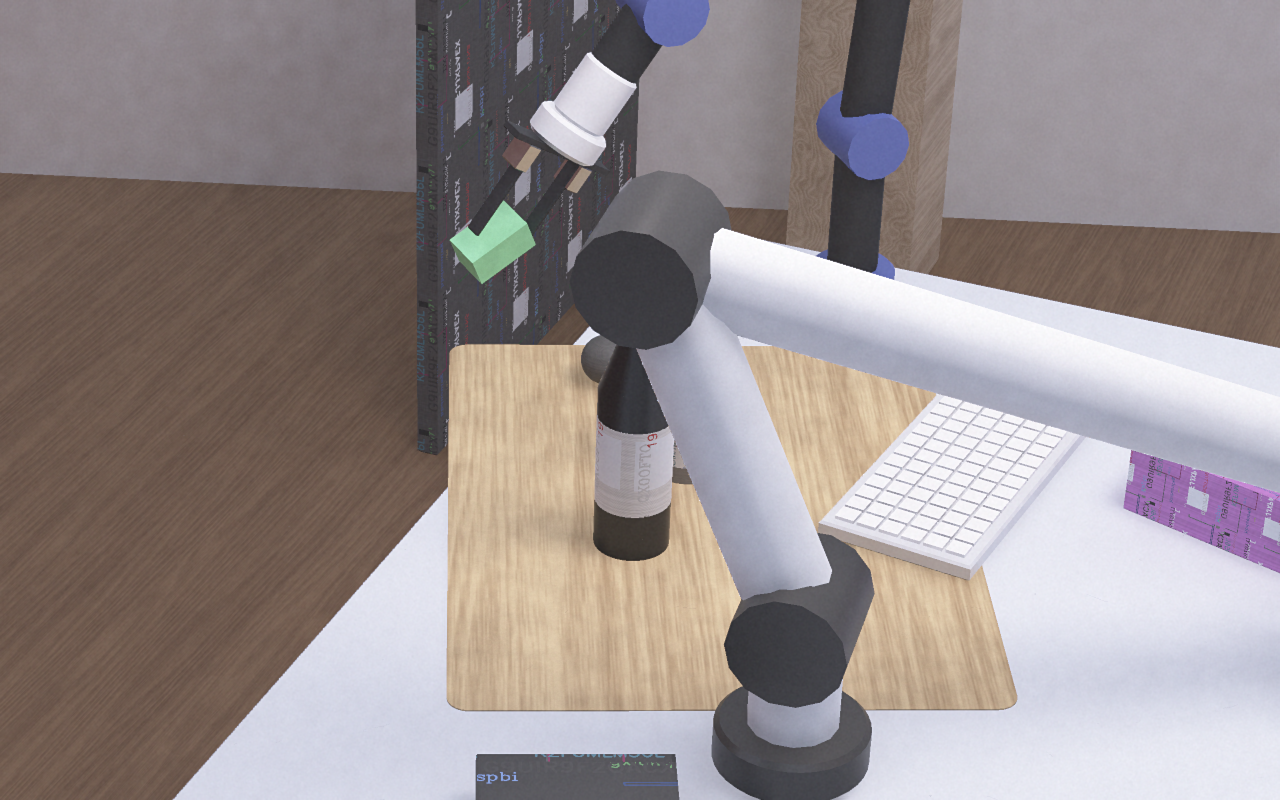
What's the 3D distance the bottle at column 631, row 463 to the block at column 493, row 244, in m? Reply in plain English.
The bottle at column 631, row 463 and the block at column 493, row 244 are 0.32 meters apart.
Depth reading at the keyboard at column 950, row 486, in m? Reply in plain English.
The estimated depth of the keyboard at column 950, row 486 from the camera is 2.42 meters.
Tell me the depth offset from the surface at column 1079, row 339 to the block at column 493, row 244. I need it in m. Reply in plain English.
Relative to the camera, the block at column 493, row 244 is deeper than the surface at column 1079, row 339 by 0.48 meters.
